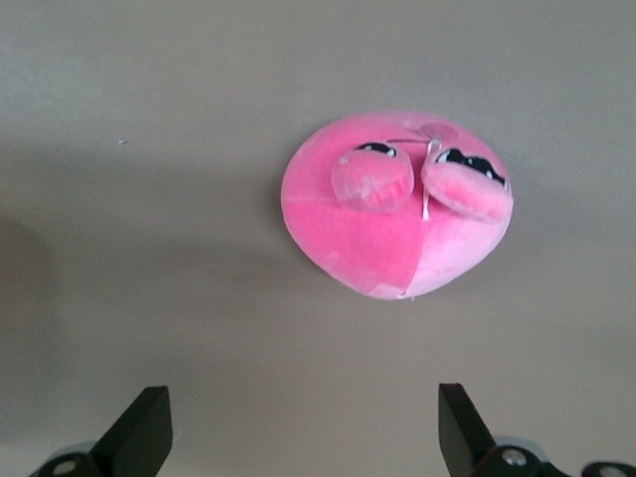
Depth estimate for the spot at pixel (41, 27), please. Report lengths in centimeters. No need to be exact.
44 centimetres
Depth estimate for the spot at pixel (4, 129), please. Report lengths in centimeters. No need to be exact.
46 centimetres
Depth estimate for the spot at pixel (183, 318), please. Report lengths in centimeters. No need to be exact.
48 centimetres
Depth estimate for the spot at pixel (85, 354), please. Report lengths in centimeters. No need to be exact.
50 centimetres
